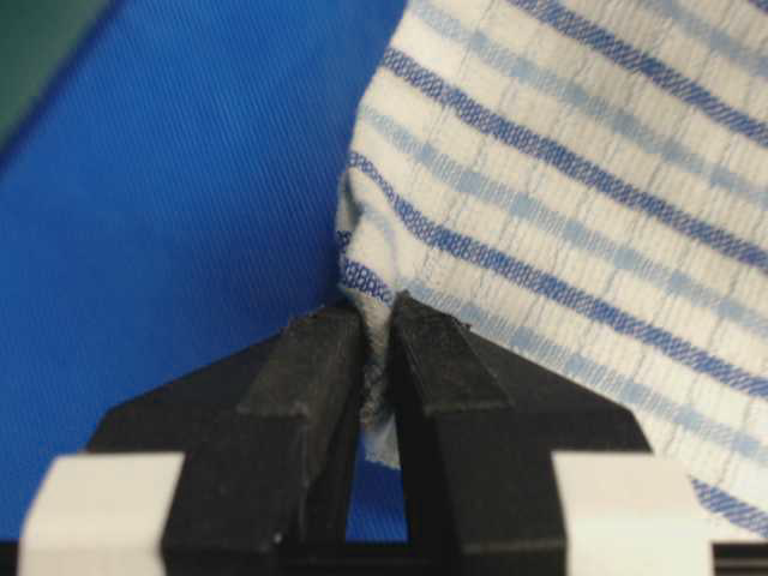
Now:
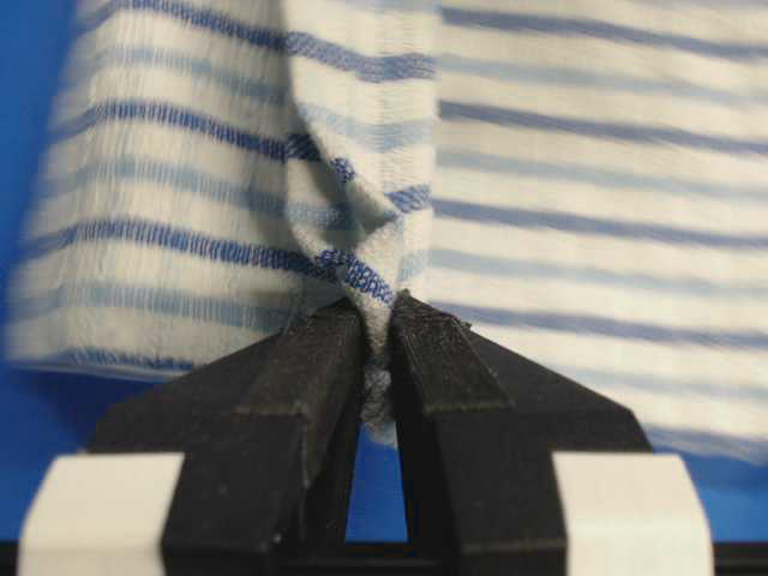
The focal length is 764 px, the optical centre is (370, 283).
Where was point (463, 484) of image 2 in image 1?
on the gripper
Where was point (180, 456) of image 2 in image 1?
on the gripper
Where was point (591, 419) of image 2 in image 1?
on the gripper
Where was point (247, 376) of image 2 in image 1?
on the gripper
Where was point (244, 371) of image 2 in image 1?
on the gripper
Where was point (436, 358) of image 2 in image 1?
on the gripper
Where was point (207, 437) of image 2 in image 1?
on the gripper
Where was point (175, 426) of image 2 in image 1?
on the gripper
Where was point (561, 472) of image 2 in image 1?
on the gripper
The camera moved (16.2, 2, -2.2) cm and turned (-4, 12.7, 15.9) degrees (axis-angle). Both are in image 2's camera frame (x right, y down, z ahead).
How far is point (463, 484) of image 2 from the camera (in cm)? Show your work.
In image 1: it moves with the camera, so can't triangulate
Depth ~ 7.3 cm
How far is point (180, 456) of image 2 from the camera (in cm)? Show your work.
In image 1: it moves with the camera, so can't triangulate
Depth ~ 7.5 cm
